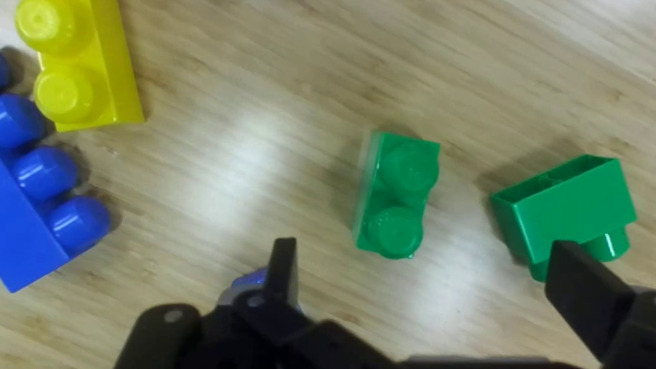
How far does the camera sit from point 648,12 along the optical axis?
0.875 ft

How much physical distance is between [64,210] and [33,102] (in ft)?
0.206

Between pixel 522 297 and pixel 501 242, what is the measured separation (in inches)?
1.57

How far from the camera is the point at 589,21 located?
26.6cm

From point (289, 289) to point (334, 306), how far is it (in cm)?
16.8

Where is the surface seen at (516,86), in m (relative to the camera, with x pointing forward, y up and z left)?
(0.271, 0.057, -0.110)

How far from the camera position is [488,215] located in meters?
0.282

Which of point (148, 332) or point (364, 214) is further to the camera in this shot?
point (364, 214)

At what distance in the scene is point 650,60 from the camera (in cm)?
27.1

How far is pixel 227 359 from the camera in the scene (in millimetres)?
112

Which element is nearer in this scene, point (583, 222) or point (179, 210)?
point (583, 222)

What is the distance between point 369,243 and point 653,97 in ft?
0.637

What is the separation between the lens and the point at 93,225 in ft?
0.820

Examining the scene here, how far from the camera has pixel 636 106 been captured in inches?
10.81

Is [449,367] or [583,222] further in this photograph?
[583,222]

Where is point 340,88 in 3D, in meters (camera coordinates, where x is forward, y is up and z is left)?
(0.268, 0.055, -0.007)

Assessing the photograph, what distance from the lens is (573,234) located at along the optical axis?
0.819 ft

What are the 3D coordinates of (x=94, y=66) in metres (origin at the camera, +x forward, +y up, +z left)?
(0.226, 0.056, 0.111)

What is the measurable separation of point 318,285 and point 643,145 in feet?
0.709

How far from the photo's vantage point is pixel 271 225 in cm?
27.9

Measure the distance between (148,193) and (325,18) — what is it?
0.143 m

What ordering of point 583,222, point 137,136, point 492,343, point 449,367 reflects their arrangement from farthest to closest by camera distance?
1. point 492,343
2. point 137,136
3. point 583,222
4. point 449,367

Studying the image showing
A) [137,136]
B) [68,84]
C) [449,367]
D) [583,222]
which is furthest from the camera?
[137,136]
